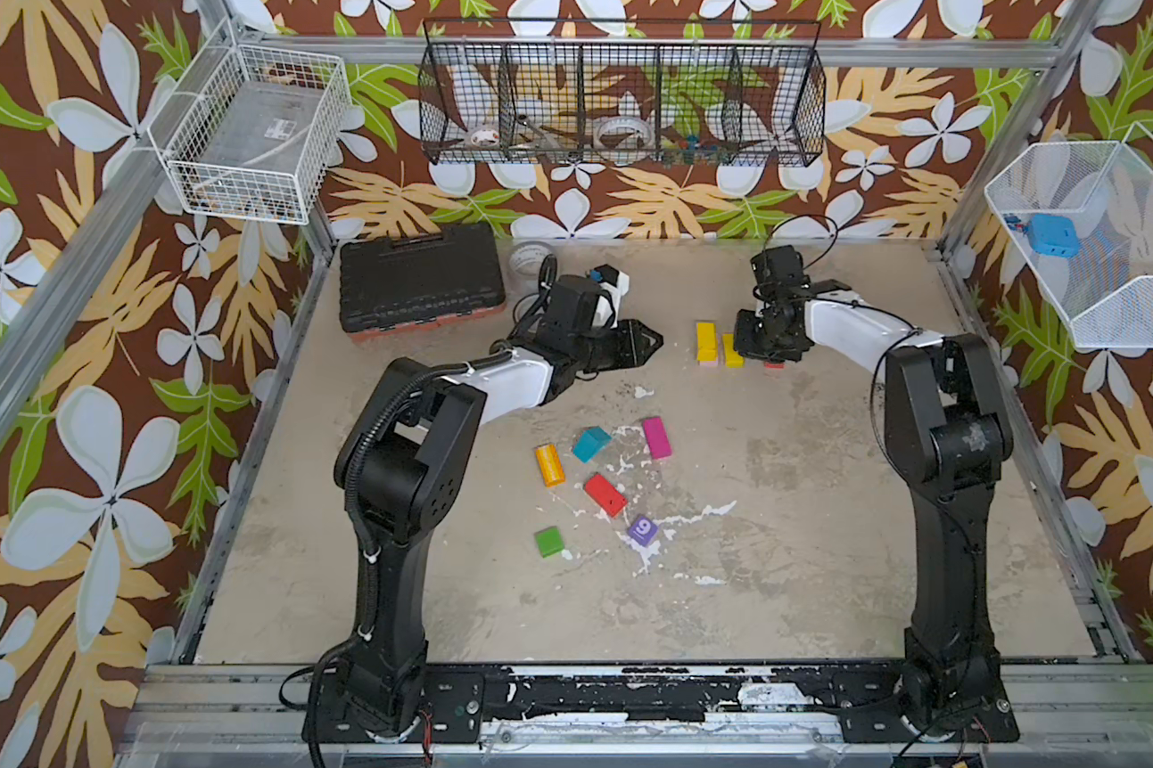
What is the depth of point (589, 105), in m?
1.007
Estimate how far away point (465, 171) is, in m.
1.147
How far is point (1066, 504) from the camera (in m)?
0.966
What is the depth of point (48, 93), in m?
0.637
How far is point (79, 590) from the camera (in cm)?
67.5
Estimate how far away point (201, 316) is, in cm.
89.1
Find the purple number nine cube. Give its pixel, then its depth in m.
(643, 529), 0.876 m
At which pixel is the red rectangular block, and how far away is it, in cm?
(598, 486), 93.1 cm
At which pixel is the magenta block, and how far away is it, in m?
(653, 427), 0.977 m
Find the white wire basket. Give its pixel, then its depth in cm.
(254, 129), 87.5 cm
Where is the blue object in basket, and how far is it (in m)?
(1056, 234), 0.876 m
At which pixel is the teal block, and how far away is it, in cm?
(589, 441), 94.8 cm
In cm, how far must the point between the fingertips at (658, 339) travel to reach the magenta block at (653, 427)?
13.2
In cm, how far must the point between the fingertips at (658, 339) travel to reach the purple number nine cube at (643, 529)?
27.2
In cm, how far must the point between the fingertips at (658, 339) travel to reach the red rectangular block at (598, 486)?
23.0
